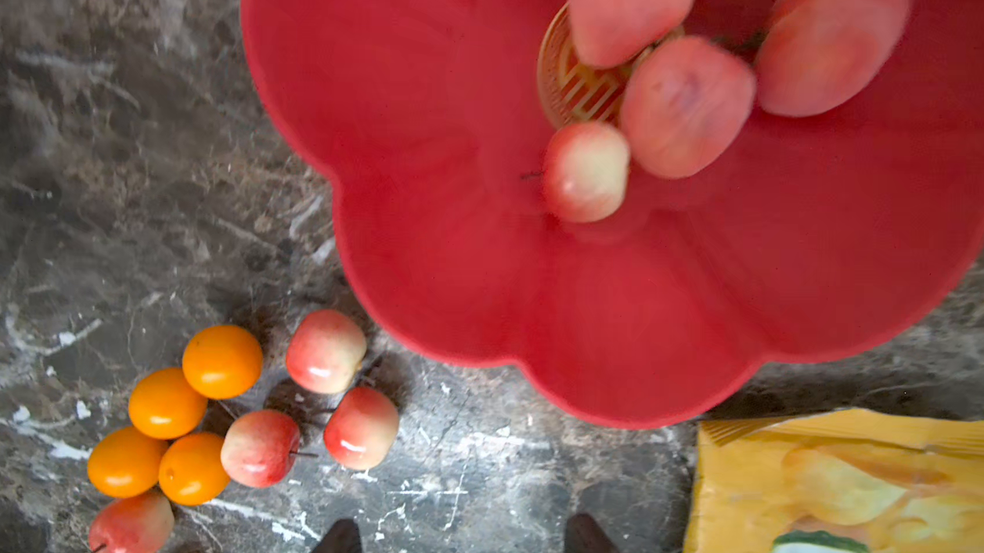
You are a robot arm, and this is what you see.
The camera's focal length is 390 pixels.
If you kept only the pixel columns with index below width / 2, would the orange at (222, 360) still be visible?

Yes.

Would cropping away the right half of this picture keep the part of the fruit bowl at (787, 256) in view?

No.

